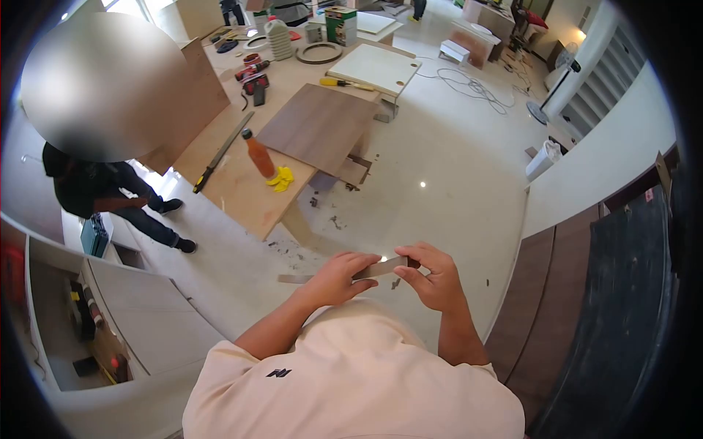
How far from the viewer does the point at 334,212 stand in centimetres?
148.5

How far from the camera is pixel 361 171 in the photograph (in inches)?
61.70

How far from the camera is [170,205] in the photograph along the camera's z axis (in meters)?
1.457

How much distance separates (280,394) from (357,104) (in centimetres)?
87.9

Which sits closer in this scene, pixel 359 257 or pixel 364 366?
pixel 364 366

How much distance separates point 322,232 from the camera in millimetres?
1457

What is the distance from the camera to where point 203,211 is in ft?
4.922

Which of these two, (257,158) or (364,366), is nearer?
(364,366)

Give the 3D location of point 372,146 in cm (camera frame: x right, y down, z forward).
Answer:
(22.2, -57.7, 165.1)

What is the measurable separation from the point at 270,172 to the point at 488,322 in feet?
5.365

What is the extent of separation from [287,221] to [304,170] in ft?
1.840

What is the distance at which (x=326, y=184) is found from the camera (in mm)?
1534

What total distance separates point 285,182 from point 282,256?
813mm

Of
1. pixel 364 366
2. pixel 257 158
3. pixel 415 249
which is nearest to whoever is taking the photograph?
pixel 364 366

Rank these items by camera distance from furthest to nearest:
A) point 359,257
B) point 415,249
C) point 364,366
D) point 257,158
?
point 257,158
point 359,257
point 415,249
point 364,366

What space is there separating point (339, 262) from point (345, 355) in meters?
0.168

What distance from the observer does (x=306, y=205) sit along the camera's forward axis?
4.876 feet

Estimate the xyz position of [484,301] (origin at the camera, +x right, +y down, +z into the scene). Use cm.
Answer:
(101.4, 57.8, 131.4)

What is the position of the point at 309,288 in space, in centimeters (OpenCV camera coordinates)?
(-6.0, 11.7, 38.0)

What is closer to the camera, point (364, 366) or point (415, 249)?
point (364, 366)

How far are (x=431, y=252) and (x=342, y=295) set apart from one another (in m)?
0.173

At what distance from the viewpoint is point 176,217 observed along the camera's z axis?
1474mm

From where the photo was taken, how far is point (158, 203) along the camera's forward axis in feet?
4.488
